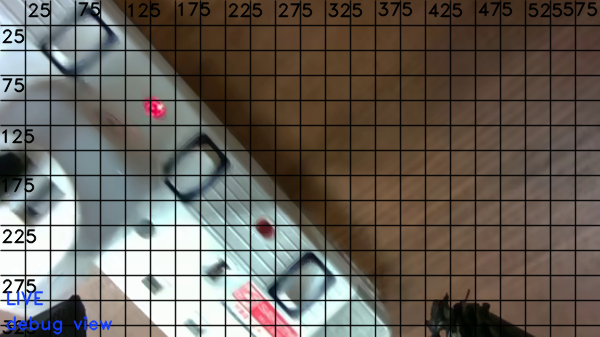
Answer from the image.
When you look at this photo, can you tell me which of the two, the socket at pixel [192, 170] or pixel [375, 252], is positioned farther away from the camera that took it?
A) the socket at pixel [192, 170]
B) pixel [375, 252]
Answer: B
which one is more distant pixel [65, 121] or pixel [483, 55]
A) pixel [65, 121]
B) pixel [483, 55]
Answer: B
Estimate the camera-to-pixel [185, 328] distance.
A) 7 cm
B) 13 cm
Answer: B
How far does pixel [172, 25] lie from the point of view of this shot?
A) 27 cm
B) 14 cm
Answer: B
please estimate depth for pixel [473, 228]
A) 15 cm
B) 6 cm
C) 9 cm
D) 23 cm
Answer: A
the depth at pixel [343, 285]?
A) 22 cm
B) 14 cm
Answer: B
